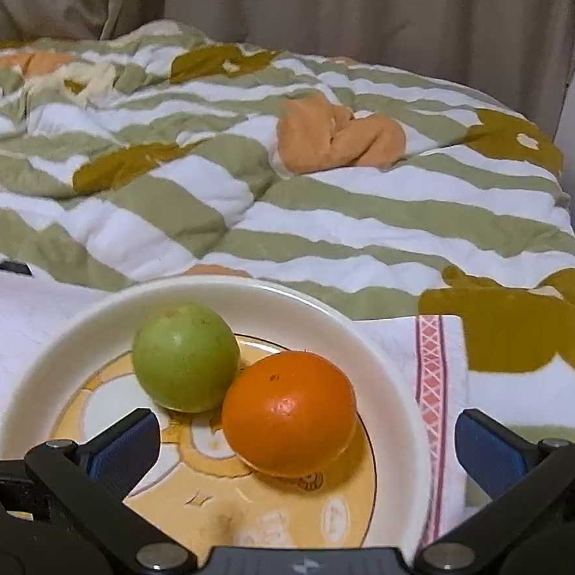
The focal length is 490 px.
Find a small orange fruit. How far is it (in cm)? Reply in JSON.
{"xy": [288, 411], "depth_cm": 19.6}
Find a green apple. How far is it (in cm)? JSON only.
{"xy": [186, 349], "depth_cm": 21.7}
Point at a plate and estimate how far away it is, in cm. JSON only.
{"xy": [200, 494], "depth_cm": 21.2}
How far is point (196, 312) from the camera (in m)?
0.227
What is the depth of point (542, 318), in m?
0.417
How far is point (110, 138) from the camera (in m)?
0.754
